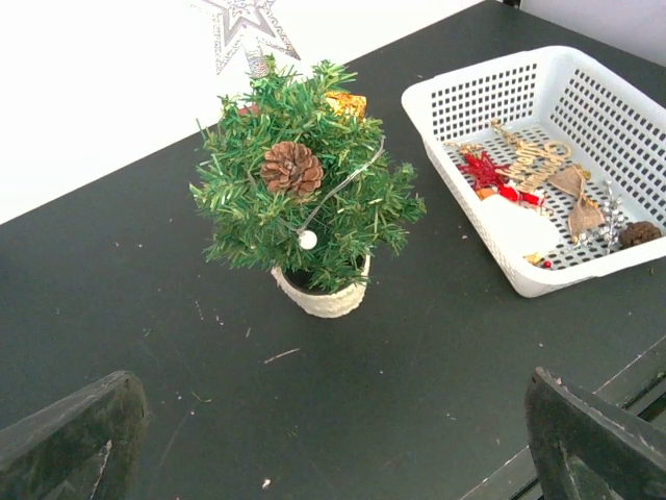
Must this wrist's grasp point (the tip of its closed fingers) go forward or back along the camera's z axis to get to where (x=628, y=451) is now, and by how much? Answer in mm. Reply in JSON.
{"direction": "back", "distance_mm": 34}

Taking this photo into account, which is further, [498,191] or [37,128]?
[37,128]

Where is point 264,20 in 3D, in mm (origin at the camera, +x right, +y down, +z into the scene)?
(-119, -393, 686)

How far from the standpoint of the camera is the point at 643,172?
491 mm

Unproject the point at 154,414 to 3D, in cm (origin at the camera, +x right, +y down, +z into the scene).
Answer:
(-20.1, 17.9, 45.1)

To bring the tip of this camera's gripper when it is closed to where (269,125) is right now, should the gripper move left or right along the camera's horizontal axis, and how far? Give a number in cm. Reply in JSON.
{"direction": "left", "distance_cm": 4.9}

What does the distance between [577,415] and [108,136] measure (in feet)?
2.539

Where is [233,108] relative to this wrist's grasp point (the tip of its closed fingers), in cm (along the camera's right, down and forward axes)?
(-7.1, -13.3, 18.9)

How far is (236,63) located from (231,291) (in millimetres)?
422

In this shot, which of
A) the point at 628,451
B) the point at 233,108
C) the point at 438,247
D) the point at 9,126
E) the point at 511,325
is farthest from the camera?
the point at 9,126

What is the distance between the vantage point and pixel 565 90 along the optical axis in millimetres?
574

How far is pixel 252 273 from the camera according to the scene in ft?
1.790

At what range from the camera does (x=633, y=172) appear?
1.612ft

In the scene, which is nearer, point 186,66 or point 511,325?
point 511,325

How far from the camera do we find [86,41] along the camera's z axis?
0.577m

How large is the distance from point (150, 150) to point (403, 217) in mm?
572

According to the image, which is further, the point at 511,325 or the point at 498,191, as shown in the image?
the point at 498,191

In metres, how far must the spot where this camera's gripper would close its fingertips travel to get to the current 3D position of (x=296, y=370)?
0.378

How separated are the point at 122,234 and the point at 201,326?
0.230 m

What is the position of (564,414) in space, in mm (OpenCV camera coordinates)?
(44, 31, 78)

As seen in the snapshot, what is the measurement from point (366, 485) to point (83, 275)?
1.578 ft

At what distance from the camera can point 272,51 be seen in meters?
0.730

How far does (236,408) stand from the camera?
0.442m

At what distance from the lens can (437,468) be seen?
1.253 ft

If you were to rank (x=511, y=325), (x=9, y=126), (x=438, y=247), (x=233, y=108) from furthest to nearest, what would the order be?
(x=9, y=126), (x=438, y=247), (x=511, y=325), (x=233, y=108)

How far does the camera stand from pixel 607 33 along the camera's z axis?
783mm

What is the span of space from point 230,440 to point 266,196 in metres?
0.273
